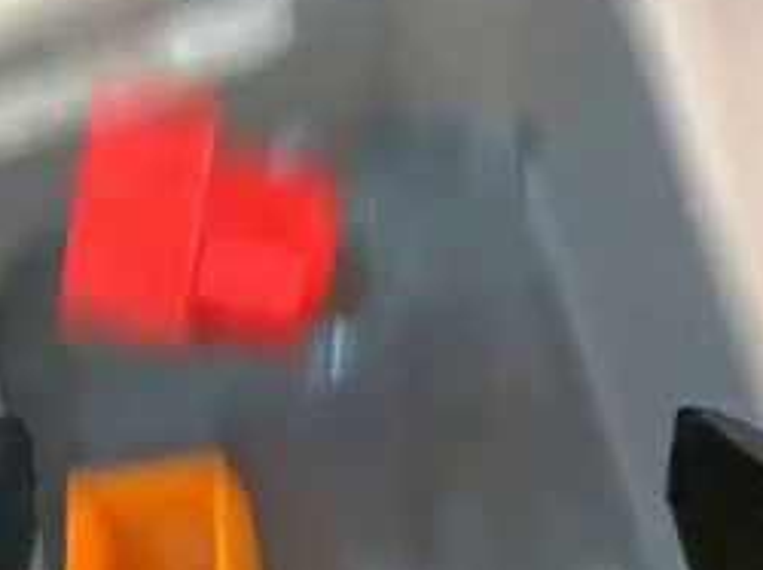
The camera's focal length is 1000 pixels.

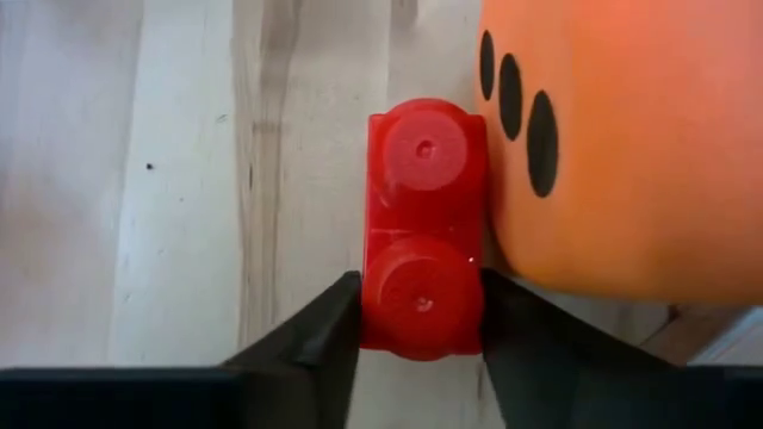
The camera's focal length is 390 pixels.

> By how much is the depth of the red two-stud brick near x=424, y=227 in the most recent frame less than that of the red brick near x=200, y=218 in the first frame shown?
5.3 centimeters
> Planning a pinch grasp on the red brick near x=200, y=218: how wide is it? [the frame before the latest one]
about 3.9 centimeters
